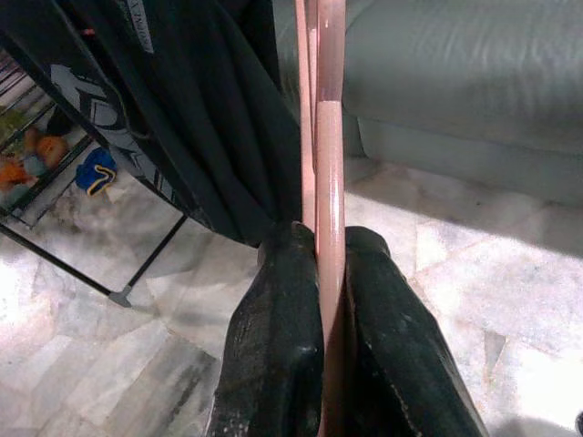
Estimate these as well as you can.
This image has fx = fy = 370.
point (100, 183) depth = 138.7 cm
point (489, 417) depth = 68.1 cm
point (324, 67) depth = 8.4 cm
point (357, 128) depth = 91.6 cm
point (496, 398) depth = 69.6 cm
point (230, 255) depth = 103.8 cm
